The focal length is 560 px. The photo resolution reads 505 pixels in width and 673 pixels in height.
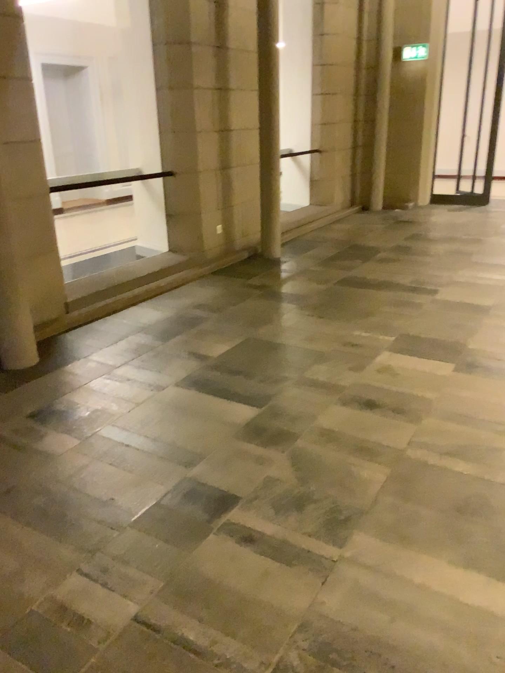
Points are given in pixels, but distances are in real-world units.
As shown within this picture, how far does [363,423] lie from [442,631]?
48.0 inches

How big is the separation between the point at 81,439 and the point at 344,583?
57.2 inches

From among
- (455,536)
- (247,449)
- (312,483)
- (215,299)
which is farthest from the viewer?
(215,299)

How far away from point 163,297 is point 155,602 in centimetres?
327

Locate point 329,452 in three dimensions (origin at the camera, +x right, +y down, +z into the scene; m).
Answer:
(0.36, 0.57, 2.56)

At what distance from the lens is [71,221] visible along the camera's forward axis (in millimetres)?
4746

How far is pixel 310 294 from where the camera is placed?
188 inches

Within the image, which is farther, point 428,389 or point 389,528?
point 428,389

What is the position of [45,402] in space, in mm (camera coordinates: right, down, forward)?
(-1132, 401, 3051)

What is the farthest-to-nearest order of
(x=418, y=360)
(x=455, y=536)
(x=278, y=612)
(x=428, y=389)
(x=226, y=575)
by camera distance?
(x=418, y=360) > (x=428, y=389) > (x=455, y=536) > (x=226, y=575) > (x=278, y=612)

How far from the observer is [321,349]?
12.1 ft

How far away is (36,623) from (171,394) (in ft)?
5.00

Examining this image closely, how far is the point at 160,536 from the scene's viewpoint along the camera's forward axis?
205 centimetres

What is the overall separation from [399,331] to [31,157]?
266cm

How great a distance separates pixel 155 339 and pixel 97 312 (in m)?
0.75

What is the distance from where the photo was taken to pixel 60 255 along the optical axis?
4707 millimetres

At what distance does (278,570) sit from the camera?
6.18 ft

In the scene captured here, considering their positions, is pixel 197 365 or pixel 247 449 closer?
pixel 247 449

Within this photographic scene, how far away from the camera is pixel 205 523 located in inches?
83.3

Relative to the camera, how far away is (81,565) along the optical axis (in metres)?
1.92

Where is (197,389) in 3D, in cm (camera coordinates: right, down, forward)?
(-31, 34, 318)

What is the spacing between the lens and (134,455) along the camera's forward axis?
2.56 meters
